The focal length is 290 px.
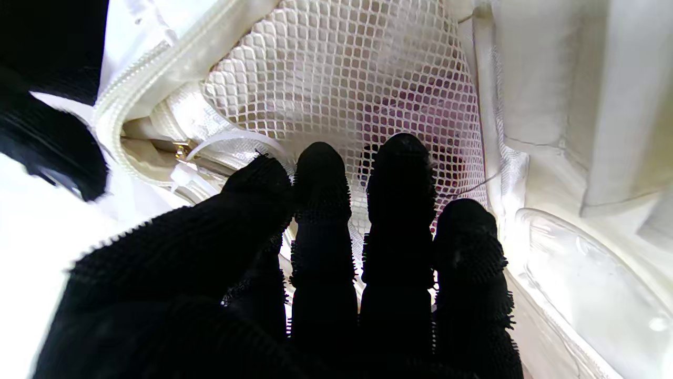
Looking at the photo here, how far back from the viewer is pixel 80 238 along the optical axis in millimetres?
428

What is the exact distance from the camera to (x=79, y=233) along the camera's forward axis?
42.9 centimetres

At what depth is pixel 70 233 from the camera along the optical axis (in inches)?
16.90

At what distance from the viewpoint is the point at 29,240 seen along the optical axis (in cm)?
42.9

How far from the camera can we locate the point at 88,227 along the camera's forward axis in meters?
0.429

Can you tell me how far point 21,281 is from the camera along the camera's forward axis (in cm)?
43.1
